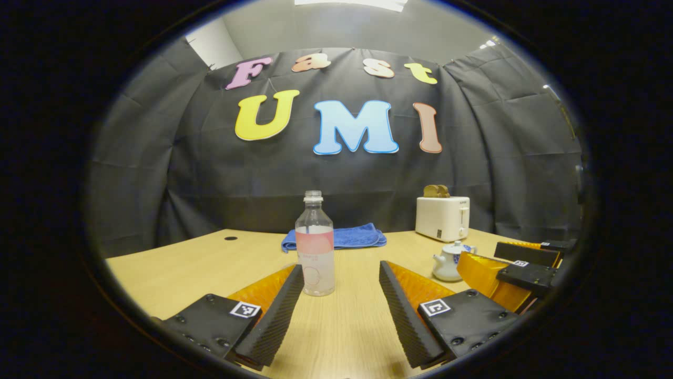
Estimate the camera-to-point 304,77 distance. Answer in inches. approximately 28.8 inches
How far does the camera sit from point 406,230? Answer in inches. approximately 28.4 inches
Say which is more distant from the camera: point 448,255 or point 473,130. point 473,130
